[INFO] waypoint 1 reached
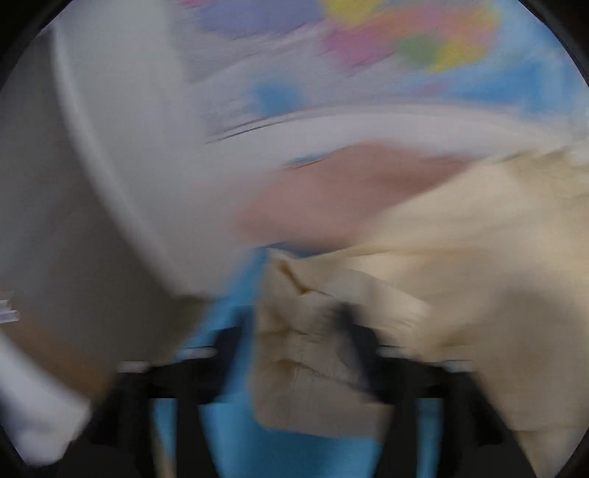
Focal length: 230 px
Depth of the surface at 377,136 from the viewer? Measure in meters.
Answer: 0.362
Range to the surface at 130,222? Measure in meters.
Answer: 0.932
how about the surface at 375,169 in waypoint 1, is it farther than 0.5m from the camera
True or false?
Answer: false
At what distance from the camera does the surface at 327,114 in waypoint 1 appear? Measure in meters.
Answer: 0.369
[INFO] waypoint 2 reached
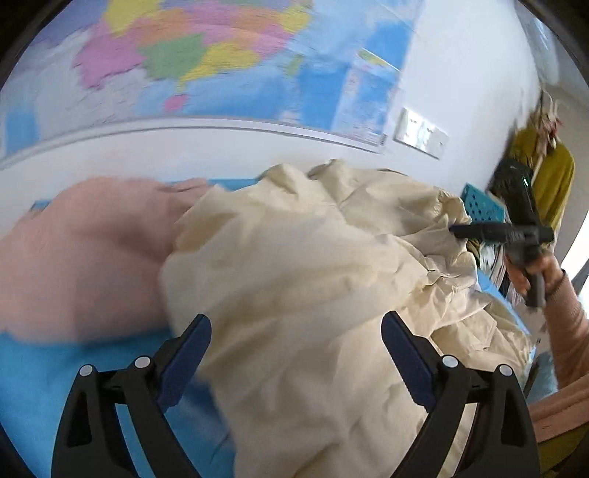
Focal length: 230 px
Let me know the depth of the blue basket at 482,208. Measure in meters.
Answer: 0.690
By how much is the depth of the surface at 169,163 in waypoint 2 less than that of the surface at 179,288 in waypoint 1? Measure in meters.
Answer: 0.952
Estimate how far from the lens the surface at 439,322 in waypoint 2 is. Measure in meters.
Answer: 0.250
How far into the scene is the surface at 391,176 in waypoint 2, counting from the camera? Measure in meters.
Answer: 0.429
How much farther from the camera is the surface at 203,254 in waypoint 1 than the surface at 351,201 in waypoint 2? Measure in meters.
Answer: 0.516
